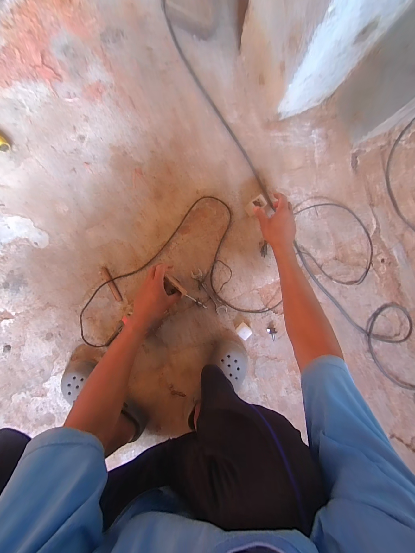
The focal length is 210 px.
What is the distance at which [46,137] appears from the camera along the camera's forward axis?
577 mm

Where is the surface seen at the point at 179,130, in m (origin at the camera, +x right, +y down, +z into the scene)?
(-0.081, -0.420, 0.599)

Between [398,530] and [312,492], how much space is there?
2.56 inches

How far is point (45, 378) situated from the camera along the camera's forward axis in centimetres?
59.8

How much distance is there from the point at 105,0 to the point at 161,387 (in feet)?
3.602

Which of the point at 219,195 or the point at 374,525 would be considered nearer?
the point at 374,525

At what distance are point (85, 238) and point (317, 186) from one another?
693 mm

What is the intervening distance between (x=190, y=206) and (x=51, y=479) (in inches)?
22.94

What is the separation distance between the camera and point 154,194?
59.7 centimetres

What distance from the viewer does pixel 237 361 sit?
0.574 meters

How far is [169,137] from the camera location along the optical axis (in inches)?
23.59

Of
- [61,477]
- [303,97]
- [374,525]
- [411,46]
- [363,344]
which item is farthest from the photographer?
[363,344]

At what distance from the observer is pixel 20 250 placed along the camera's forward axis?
1.899ft

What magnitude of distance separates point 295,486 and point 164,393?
1.586 ft

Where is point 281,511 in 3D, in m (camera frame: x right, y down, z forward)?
(0.068, 0.216, 0.192)

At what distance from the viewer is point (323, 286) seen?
2.071 ft

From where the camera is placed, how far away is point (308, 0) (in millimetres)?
362

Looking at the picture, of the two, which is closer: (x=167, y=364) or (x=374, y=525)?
(x=374, y=525)

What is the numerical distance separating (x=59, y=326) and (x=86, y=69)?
0.722m

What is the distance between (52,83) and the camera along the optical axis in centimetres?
57.4

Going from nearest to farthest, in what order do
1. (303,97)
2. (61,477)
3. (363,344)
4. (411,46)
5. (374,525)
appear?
(374,525) → (61,477) → (411,46) → (303,97) → (363,344)

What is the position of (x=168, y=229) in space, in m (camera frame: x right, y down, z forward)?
(-0.113, -0.136, 0.602)
